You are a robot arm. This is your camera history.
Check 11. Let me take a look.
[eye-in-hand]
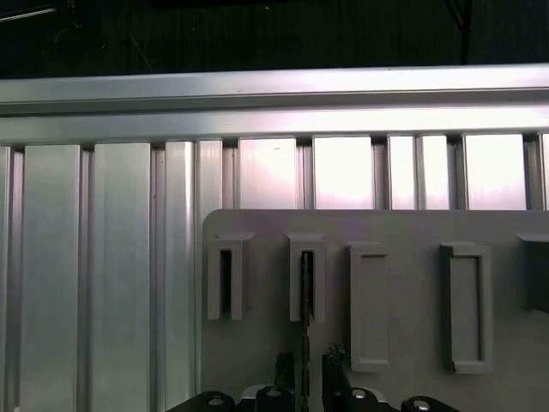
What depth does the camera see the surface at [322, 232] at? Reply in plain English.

In this image, the depth of the surface at [322, 232] is roughly 17.1cm.

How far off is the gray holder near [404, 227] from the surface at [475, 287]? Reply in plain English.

The gray holder near [404, 227] lies at a distance from the surface at [475, 287] of about 4.2cm.

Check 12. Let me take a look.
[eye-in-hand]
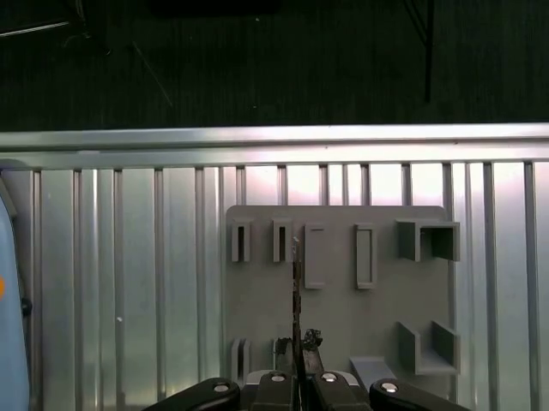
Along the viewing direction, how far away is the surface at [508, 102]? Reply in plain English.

The surface at [508, 102] appears at a camera distance of 113.6cm.

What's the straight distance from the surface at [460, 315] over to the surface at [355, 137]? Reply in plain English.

Measured point to point, the surface at [460, 315] and the surface at [355, 137] are 19.8cm apart.

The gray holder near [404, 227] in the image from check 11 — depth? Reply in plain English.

The gray holder near [404, 227] in the image from check 11 lies at roughly 17.0cm from the camera.

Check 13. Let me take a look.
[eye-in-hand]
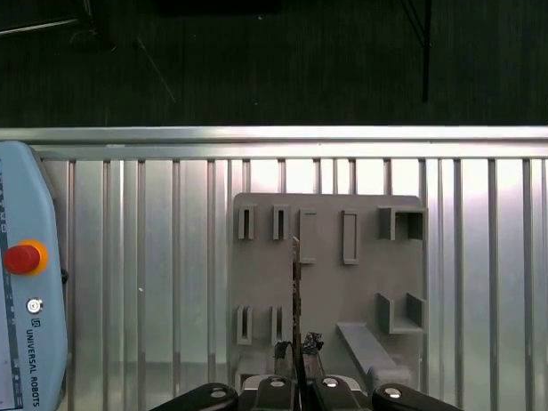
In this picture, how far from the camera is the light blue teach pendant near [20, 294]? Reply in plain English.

The depth of the light blue teach pendant near [20, 294] is 35.9cm.

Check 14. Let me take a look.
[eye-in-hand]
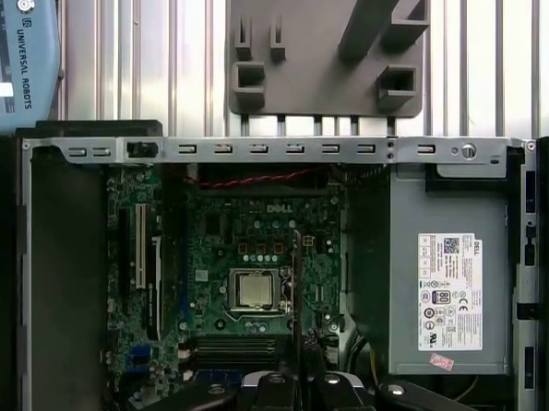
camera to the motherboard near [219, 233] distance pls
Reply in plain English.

The picture puts the motherboard near [219, 233] at a depth of 38.0cm.

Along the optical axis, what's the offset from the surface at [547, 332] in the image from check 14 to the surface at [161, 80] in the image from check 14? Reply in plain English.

The surface at [161, 80] in the image from check 14 is more remote from the camera than the surface at [547, 332] in the image from check 14 by 17.2cm.

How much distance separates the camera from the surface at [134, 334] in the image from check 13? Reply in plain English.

The surface at [134, 334] in the image from check 13 lies at roughly 39.4cm from the camera.

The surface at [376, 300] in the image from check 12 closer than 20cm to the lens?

No

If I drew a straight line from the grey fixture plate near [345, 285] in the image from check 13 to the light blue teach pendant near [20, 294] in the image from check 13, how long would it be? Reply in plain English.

A string stretched from the grey fixture plate near [345, 285] in the image from check 13 to the light blue teach pendant near [20, 294] in the image from check 13 would measure 34.2cm.

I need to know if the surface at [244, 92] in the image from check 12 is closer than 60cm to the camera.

No

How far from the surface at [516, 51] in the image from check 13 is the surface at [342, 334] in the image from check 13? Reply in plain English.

Measured point to point, the surface at [342, 334] in the image from check 13 and the surface at [516, 51] in the image from check 13 are 134.3cm apart.

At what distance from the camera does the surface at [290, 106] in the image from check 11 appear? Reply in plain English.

The distance between the lens and the surface at [290, 106] in the image from check 11 is 18.2cm.

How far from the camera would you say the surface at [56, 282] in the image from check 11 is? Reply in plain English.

The range from the camera to the surface at [56, 282] in the image from check 11 is 17.9cm.

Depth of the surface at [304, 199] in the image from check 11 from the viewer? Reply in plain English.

Relative to the camera, the surface at [304, 199] in the image from check 11 sits at a depth of 18.0cm.

